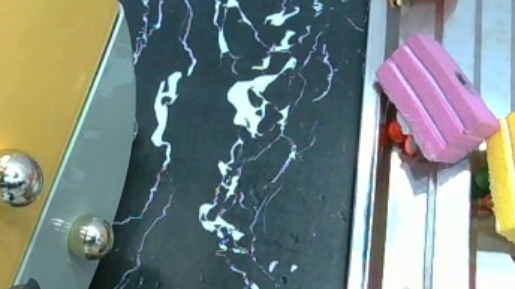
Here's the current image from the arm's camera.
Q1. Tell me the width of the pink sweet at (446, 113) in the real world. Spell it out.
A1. four centimetres

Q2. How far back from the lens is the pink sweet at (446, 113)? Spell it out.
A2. thirty centimetres

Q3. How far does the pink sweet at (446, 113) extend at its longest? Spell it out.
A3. seven centimetres

